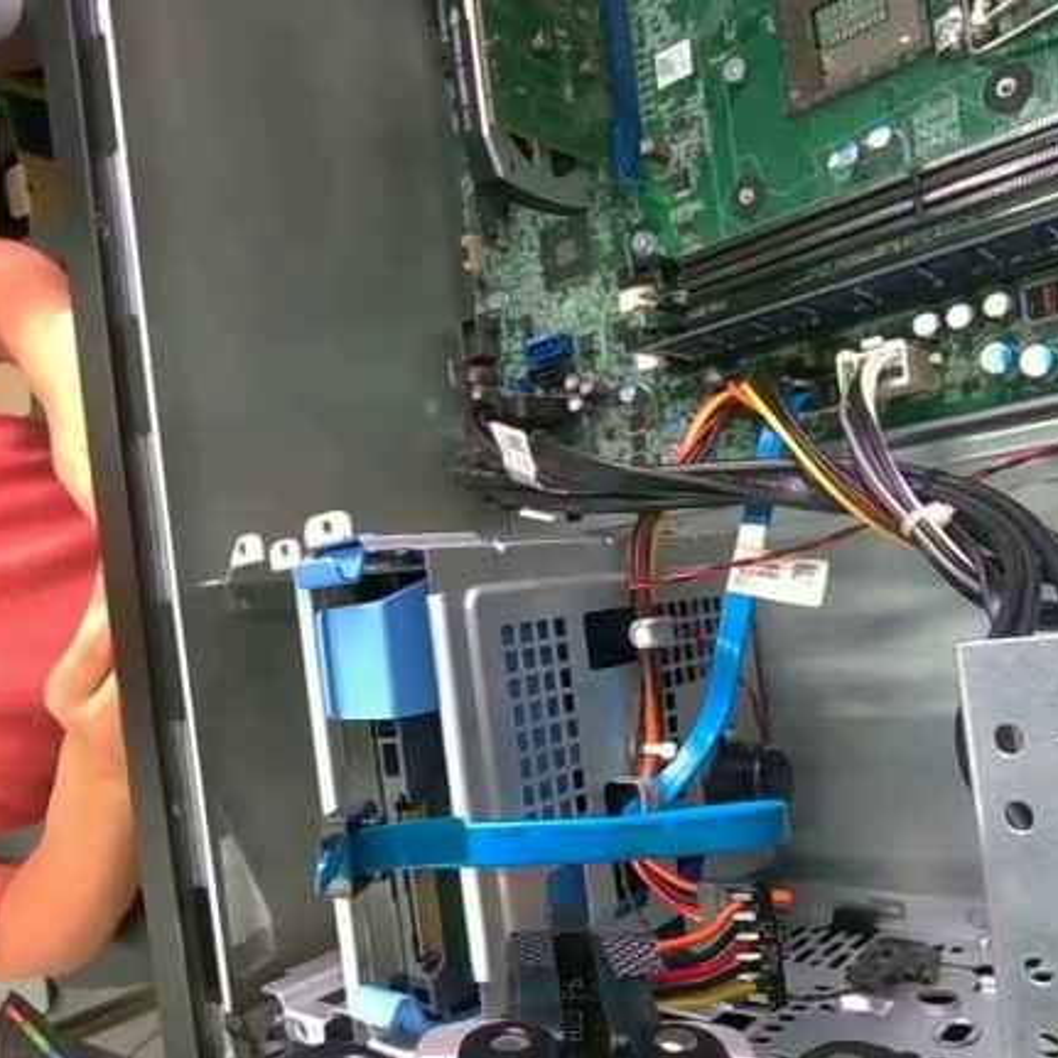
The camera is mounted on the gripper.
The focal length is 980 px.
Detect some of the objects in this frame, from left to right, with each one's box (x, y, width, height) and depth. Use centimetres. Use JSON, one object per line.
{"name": "silver metal bracket", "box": [228, 533, 37, 46], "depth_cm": 24.6}
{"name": "silver metal bracket", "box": [263, 952, 86, 94], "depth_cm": 25.7}
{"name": "metal hard drive cage", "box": [297, 535, 425, 476], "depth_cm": 23.9}
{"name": "silver metal bracket", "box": [302, 511, 54, 41], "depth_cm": 22.6}
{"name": "blue flat cable", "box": [314, 800, 474, 94], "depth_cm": 16.5}
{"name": "green circuit board", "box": [484, 0, 125, 162], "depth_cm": 29.5}
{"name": "blue flat cable", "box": [601, 0, 42, 187], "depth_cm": 31.9}
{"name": "blue flat cable", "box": [653, 430, 130, 378], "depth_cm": 25.8}

